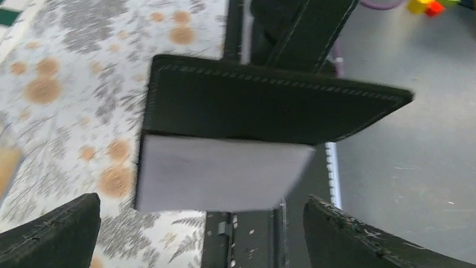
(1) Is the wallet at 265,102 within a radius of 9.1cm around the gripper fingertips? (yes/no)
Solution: Yes
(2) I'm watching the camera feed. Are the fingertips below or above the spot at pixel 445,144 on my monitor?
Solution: Below
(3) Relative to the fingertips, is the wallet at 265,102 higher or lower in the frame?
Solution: Higher
